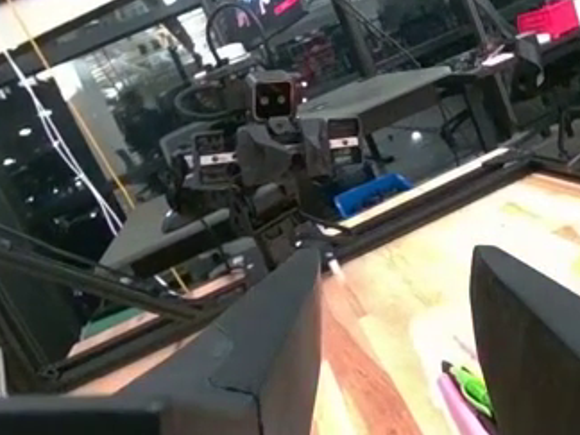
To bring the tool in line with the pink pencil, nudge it right.
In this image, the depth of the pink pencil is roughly 39.6 cm.
